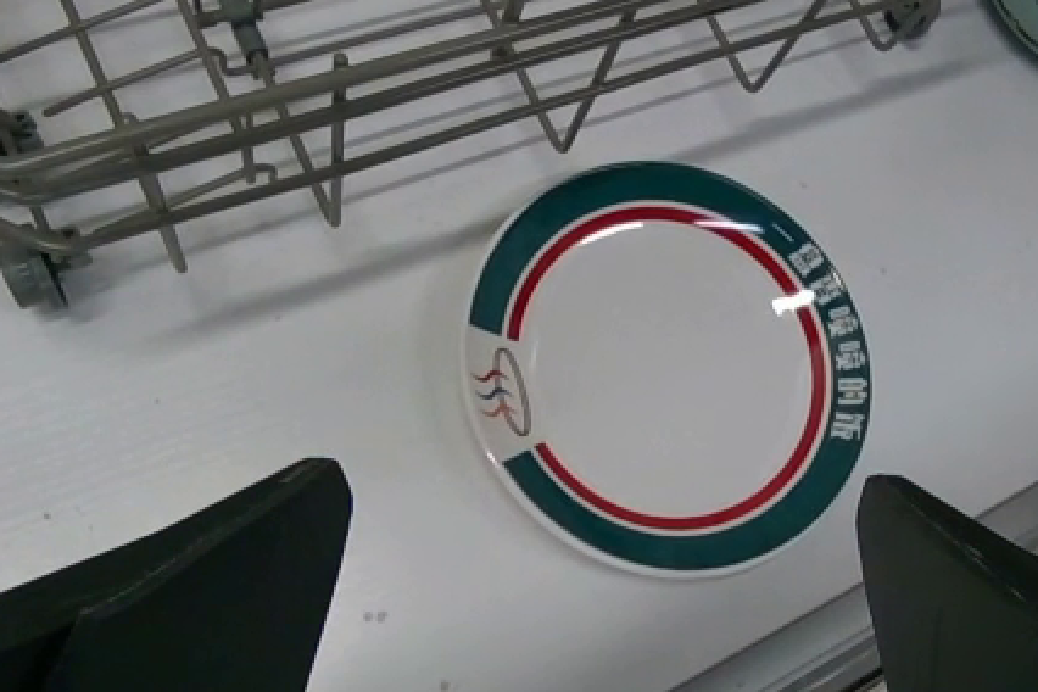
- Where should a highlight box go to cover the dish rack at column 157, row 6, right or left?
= left
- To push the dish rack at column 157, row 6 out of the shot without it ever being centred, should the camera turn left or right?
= right
